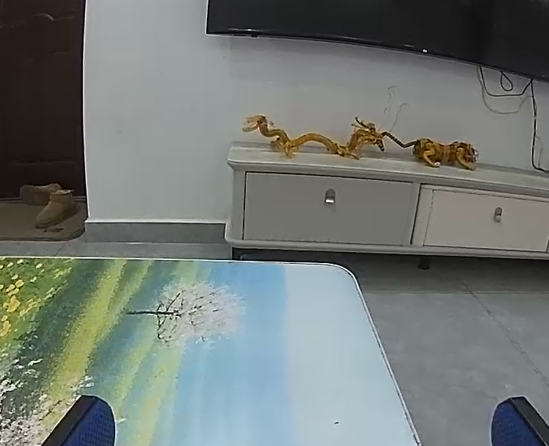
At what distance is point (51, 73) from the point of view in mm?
2100

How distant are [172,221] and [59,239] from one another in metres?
0.513

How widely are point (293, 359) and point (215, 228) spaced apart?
1414 mm

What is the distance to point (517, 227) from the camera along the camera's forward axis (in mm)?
1540

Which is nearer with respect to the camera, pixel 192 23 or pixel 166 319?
pixel 166 319

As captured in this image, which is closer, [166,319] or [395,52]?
[166,319]

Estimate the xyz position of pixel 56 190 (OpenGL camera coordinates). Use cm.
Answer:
(-112.6, 18.9, -214.3)

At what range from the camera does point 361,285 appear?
1.536 metres

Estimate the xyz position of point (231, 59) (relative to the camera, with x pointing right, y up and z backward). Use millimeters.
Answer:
(-160, 594, -1568)

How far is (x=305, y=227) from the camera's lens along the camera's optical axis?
1.489 meters

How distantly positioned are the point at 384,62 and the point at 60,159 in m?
1.711

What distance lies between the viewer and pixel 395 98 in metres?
1.642

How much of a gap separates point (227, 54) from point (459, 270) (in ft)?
4.007

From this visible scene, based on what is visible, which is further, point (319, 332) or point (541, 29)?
point (541, 29)

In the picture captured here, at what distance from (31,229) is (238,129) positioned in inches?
41.79

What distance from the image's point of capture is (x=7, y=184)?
2.277 meters

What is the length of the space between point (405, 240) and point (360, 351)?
1.192 m

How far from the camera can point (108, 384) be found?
34.0cm

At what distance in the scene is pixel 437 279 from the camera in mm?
1611

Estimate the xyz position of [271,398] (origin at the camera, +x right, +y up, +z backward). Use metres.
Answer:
(-0.004, -0.138, -0.339)

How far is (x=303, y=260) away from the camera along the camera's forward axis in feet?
5.435
